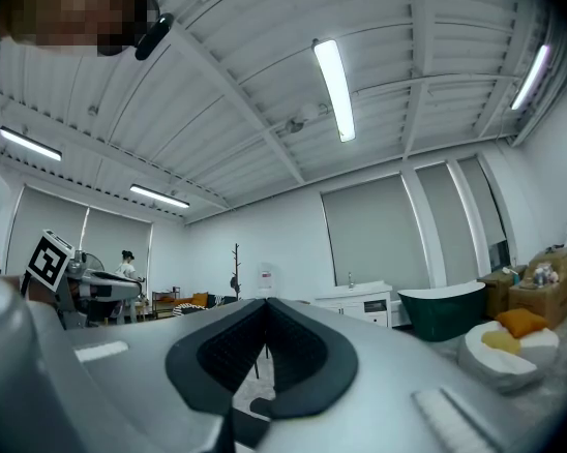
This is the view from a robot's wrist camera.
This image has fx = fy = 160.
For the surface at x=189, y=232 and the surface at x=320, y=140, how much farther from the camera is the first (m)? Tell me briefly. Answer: 2.05 metres.
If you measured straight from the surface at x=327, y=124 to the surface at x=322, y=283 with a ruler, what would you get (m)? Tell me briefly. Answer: I'd say 2.43 metres.
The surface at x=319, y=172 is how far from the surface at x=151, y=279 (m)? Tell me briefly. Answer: It's about 4.61 metres.
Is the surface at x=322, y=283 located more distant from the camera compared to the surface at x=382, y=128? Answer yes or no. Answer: Yes.
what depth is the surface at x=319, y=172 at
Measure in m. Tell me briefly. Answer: It's 2.73 metres away.
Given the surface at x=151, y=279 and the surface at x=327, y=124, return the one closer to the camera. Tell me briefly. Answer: The closer one is the surface at x=327, y=124.
